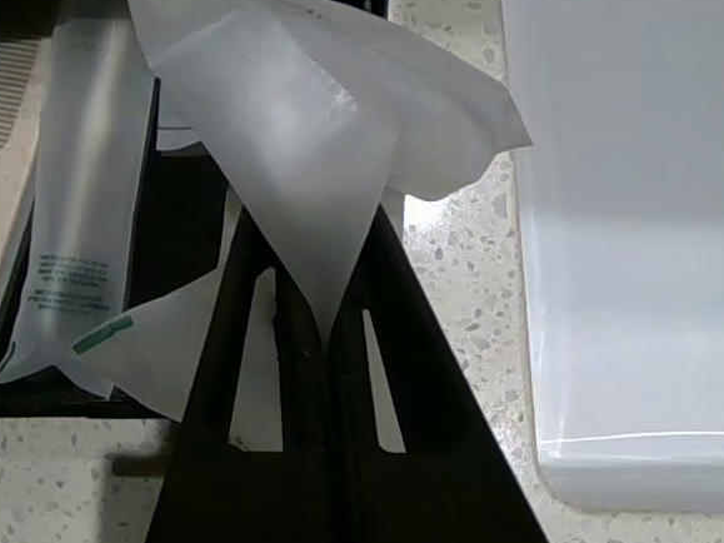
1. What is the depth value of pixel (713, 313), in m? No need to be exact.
~0.30 m
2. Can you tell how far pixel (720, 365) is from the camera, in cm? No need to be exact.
~30 cm
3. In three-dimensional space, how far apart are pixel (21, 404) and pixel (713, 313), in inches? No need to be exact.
~9 in
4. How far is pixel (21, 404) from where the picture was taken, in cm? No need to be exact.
~22 cm
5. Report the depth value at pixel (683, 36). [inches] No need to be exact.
~12 in
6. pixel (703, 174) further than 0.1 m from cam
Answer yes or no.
yes
